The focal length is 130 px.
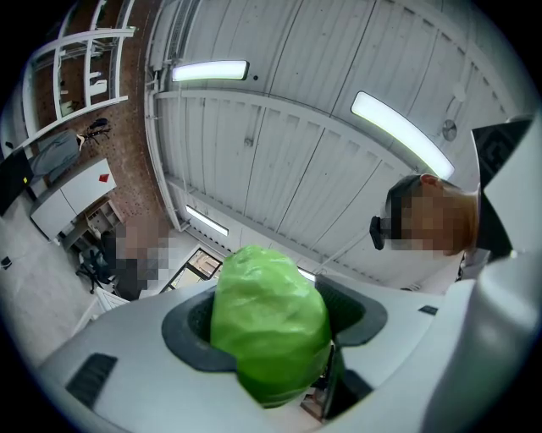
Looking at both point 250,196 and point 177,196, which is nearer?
point 250,196

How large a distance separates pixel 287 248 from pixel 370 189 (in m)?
1.61

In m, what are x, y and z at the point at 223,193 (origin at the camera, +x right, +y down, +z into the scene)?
(-0.950, -0.449, 2.363)

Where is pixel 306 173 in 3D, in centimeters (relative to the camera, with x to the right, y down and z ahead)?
(42.7, -55.3, 158.1)

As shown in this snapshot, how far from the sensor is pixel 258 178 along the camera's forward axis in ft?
6.19

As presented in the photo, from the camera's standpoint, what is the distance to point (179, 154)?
2.07 m

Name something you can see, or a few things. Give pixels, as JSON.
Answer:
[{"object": "green vegetable", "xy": [270, 326]}]

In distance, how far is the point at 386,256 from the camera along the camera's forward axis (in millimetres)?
1791

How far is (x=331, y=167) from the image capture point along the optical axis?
141.5cm

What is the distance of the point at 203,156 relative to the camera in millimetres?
2011

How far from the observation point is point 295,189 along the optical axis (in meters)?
1.78

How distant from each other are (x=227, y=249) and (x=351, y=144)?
397.2 cm

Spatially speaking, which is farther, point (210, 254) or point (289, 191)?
point (210, 254)

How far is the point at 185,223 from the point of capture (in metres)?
3.84

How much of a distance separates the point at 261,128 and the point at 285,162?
54.7 cm

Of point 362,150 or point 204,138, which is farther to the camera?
point 204,138

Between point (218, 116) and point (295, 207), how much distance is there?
1.78 metres

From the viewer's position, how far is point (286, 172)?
5.503 feet
